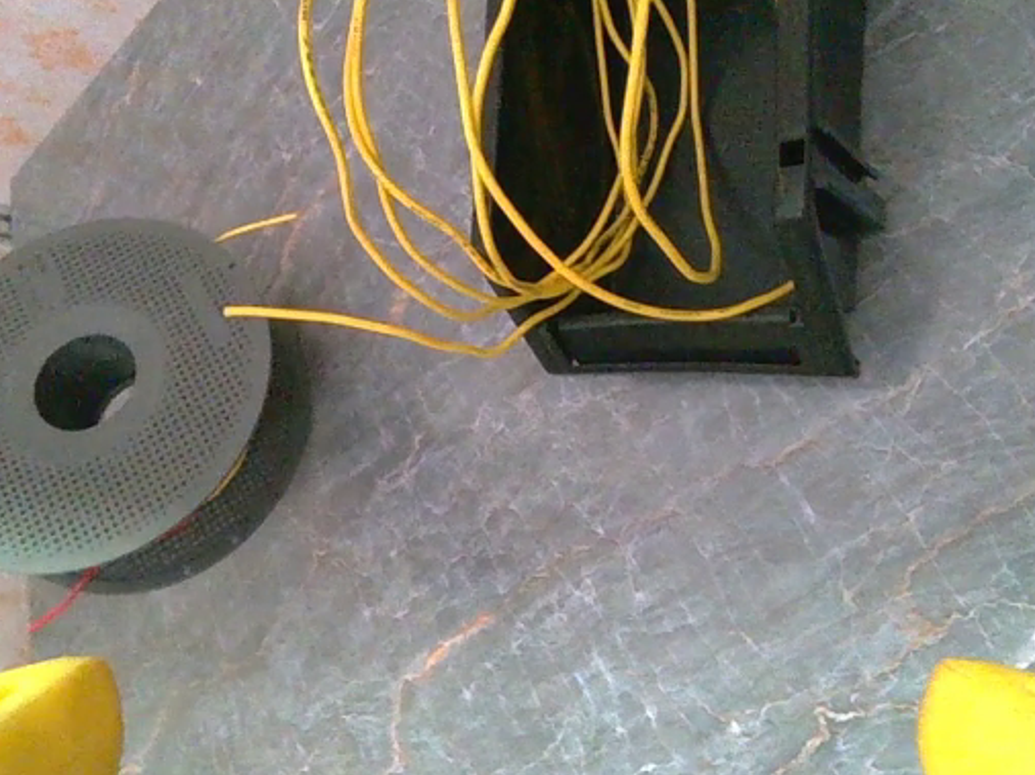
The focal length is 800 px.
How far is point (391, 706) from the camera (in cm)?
41.4
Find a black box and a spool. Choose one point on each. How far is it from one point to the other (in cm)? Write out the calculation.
Black box: at (817, 158), depth ≈ 21.8 cm
Spool: at (91, 393), depth ≈ 46.7 cm
Difference in the image plane ≈ 33.9 cm
Depth difference = 46.7 − 21.8 = 24.9 cm
Total distance = √(difference in the image plane² + depth difference²) = √(33.9² + 24.9²) = 42.1 cm
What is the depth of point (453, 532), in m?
0.393
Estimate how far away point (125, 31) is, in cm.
66.2
